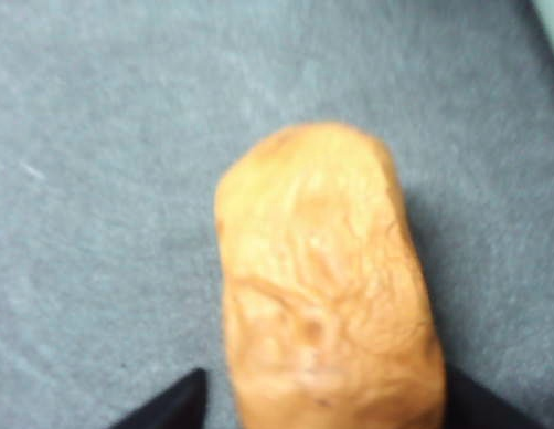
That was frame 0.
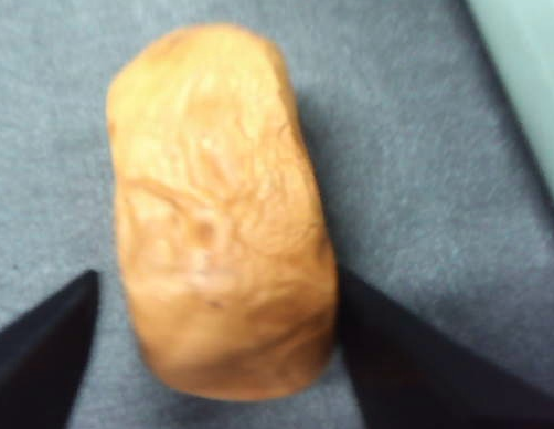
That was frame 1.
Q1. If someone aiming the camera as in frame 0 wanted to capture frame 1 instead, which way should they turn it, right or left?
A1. right

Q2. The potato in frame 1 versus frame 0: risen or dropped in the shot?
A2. risen

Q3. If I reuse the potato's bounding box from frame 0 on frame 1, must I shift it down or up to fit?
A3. up

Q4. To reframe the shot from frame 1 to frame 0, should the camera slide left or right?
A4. left

